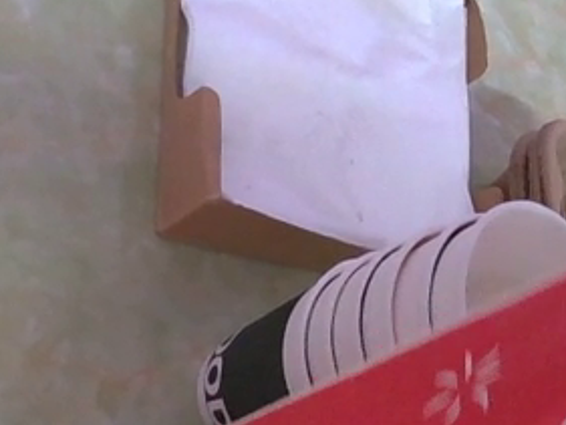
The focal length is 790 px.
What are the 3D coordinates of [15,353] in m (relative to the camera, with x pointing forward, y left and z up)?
(0.355, 0.123, -0.065)

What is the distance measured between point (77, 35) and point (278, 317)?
19.6 cm

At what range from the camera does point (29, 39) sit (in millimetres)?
415

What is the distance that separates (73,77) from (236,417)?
0.197 metres

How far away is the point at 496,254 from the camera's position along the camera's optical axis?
0.278 metres

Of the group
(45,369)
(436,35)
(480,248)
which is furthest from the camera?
(436,35)

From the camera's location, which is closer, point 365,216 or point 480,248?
point 480,248

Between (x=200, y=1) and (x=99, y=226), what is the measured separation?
136 mm

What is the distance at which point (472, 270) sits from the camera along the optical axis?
0.260 meters

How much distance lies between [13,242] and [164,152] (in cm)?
9.8

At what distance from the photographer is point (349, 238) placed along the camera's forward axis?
456mm

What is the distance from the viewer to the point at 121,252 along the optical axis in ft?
1.328

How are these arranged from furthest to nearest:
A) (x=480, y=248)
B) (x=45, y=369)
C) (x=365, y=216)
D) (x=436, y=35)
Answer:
(x=436, y=35) → (x=365, y=216) → (x=45, y=369) → (x=480, y=248)

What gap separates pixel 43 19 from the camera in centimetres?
42.4

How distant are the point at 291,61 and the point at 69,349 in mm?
212

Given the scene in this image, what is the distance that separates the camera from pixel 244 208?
1.274 ft

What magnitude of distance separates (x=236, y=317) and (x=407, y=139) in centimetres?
16.6

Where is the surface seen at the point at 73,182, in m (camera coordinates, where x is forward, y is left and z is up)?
(0.402, 0.106, 0.015)

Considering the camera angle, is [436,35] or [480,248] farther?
[436,35]

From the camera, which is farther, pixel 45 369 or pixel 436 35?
pixel 436 35

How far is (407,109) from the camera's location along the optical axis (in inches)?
20.53

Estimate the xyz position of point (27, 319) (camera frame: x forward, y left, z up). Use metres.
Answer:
(0.364, 0.120, -0.050)

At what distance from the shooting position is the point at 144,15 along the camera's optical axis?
1.521 ft
